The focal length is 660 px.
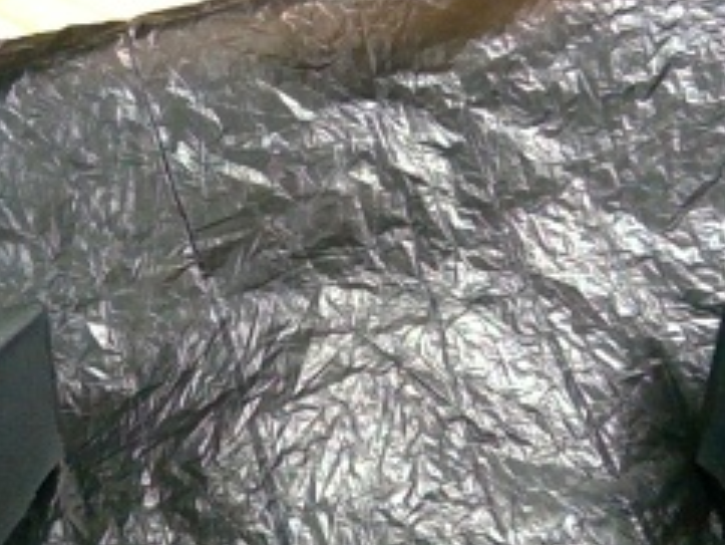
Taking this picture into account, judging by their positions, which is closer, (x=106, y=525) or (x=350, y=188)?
(x=106, y=525)

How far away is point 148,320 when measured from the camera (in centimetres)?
10.4

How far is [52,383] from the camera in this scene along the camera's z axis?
0.087 metres

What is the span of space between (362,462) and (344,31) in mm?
75

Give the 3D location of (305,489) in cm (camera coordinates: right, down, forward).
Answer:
(-0.8, 3.1, 9.3)

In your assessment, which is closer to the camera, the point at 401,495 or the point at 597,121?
the point at 401,495

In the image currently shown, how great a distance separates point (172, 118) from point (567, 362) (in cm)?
7.7

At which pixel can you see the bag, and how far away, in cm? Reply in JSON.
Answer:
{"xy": [359, 230], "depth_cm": 10.8}

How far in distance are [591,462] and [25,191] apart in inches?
3.97

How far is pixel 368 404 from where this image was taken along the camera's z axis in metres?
0.099

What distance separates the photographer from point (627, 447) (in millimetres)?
98

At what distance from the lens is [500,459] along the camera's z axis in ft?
0.316

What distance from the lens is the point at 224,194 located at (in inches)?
4.32

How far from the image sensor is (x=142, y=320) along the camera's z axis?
4.10 inches

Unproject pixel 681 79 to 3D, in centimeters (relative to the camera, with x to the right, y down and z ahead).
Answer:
(5.4, -3.3, 11.6)

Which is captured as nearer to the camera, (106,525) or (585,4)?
(106,525)

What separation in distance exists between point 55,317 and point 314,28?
68 millimetres

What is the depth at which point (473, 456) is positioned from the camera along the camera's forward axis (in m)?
0.096
